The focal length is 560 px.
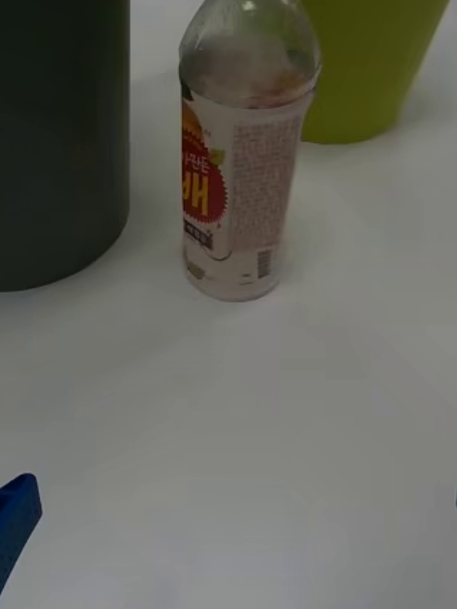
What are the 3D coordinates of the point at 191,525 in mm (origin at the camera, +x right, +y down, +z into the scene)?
(-19, 111, 279)

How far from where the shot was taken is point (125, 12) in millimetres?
289

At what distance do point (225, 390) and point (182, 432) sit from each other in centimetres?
3.5

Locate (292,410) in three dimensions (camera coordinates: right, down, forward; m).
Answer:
(0.037, 0.061, 0.320)

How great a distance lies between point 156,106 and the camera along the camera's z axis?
19.49 inches

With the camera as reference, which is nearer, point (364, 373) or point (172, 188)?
point (364, 373)

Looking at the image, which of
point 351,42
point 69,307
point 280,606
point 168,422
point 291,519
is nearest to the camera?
point 280,606

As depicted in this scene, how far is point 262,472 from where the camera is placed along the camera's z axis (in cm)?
29.7

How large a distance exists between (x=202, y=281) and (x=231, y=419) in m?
0.093

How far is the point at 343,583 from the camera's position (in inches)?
10.36

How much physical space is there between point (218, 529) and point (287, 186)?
7.21 inches

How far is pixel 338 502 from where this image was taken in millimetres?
288

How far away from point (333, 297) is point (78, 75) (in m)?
0.200

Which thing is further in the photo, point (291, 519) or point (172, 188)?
point (172, 188)

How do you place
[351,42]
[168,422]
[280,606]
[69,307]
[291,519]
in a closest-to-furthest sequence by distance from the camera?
[280,606], [291,519], [168,422], [69,307], [351,42]

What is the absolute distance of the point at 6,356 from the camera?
33.7cm

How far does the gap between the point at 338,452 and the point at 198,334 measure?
0.364ft

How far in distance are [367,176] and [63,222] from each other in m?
0.243

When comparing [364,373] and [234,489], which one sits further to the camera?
[364,373]

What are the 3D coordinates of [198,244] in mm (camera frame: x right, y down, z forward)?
(-18, -36, 340)

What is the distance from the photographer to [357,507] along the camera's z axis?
286 millimetres

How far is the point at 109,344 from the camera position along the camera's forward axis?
34.4cm

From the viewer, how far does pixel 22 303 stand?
0.361 metres
